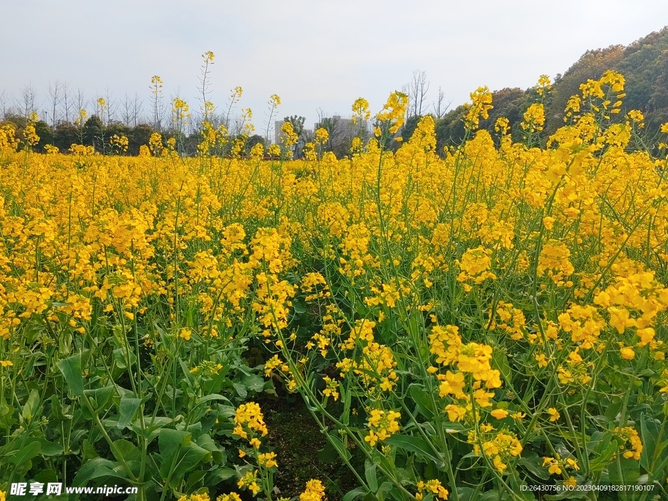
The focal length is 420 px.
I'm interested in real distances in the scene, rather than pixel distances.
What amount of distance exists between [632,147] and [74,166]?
7.97 meters

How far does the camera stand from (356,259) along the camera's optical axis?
2.62m

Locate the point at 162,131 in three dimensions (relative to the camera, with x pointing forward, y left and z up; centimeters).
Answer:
(1024, 415, 289)

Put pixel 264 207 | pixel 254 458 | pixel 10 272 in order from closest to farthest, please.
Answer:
pixel 254 458, pixel 10 272, pixel 264 207

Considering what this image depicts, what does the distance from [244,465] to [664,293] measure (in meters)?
2.16

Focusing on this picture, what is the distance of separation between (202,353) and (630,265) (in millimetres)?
2325

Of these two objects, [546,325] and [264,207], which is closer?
[546,325]

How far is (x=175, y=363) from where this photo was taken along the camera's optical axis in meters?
2.14

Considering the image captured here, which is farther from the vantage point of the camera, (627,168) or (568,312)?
(627,168)

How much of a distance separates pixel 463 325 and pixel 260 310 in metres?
1.38

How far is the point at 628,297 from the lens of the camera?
1096 mm

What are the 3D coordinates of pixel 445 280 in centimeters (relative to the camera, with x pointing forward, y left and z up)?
(303, -80, -21)

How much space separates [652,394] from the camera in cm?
221

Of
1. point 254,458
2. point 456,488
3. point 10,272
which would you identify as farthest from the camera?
point 10,272

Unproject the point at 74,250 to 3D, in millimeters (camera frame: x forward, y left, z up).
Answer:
(2209, 1355, 2)

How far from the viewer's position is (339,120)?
20219 mm

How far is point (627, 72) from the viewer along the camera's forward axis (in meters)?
15.9

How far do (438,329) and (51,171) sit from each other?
696 cm

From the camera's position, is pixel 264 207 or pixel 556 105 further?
pixel 556 105

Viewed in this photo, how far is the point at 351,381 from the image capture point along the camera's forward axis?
237 cm

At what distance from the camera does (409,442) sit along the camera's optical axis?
6.28ft

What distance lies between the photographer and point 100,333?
8.62 feet

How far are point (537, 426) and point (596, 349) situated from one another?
0.41 m
